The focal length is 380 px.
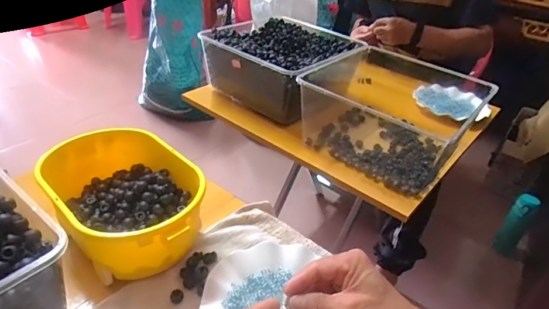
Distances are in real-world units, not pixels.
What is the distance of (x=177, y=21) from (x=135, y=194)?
1.087m

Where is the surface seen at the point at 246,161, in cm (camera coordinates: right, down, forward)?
(-13.2, 3.4, 175.0)

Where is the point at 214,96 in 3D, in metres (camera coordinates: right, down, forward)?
(-0.152, -0.147, 0.950)

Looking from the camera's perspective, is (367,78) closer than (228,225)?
No

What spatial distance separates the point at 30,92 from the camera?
1943 millimetres

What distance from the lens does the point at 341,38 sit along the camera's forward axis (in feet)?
3.090

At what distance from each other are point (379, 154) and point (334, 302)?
0.436m

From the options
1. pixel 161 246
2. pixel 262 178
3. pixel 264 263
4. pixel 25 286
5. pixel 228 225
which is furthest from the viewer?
pixel 262 178

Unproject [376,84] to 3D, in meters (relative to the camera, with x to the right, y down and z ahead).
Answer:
(0.285, -0.195, 1.050)

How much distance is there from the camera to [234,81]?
0.872m

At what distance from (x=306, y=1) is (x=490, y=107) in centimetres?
72.5

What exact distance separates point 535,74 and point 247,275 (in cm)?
140.5

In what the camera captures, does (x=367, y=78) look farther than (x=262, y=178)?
No

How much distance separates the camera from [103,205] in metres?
0.524

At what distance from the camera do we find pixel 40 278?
13.57 inches

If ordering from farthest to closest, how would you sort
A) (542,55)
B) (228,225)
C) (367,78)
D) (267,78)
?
(542,55) > (367,78) > (267,78) > (228,225)

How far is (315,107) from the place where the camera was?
85.5 cm

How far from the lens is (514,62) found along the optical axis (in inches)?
55.14

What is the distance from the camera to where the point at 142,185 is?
51.8 centimetres

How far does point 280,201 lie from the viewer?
1.204 m

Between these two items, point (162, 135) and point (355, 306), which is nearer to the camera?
point (355, 306)

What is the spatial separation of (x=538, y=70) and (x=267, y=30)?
1043mm

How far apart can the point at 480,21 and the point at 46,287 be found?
4.461 ft
